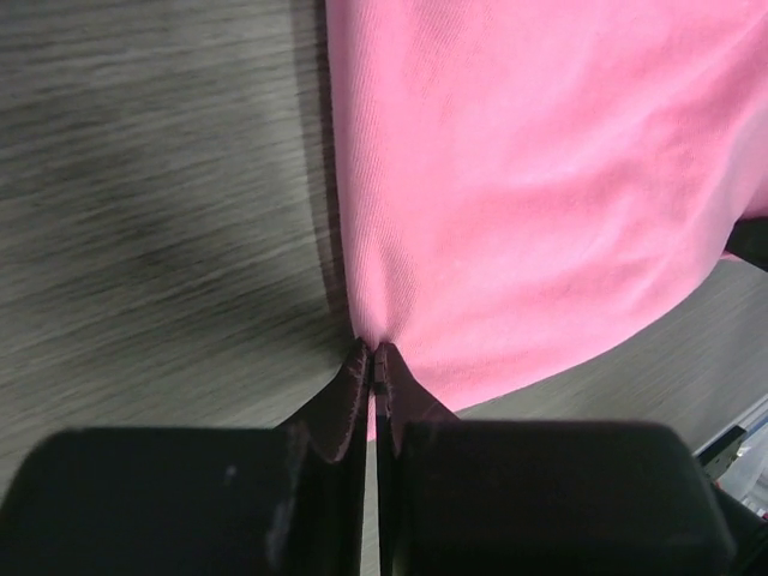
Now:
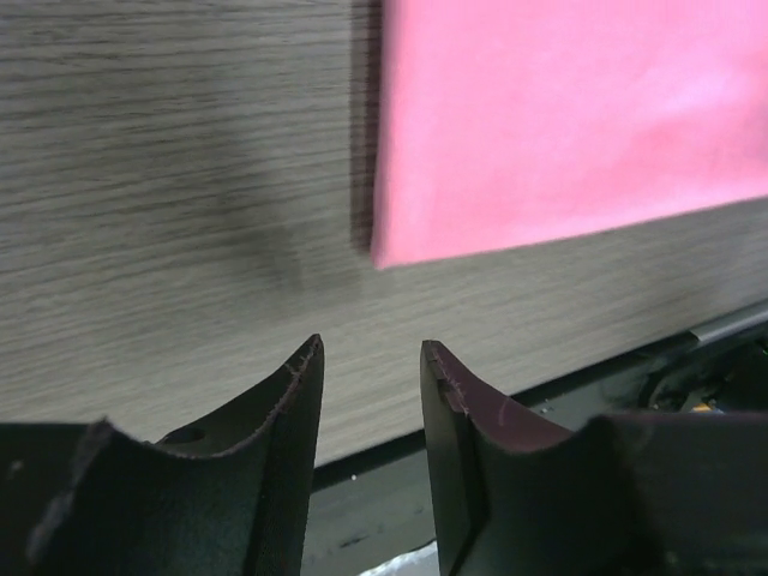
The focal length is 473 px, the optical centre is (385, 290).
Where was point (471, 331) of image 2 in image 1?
out of view
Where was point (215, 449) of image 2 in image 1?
on the gripper
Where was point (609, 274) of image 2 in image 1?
hidden
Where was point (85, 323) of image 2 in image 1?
out of view
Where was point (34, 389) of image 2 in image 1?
out of view
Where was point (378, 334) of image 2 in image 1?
out of view
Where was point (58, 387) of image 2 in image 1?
out of view
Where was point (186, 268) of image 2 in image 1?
out of view
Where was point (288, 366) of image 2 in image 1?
on the gripper
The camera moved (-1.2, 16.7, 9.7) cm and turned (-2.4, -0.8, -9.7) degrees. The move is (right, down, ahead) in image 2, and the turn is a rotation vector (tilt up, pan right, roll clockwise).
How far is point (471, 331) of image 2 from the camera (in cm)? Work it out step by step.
In image 1: out of view, so can't triangulate
Estimated depth ≈ 20.8 cm
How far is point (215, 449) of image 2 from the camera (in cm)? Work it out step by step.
In image 1: it moves with the camera, so can't triangulate
Estimated depth ≈ 6.6 cm
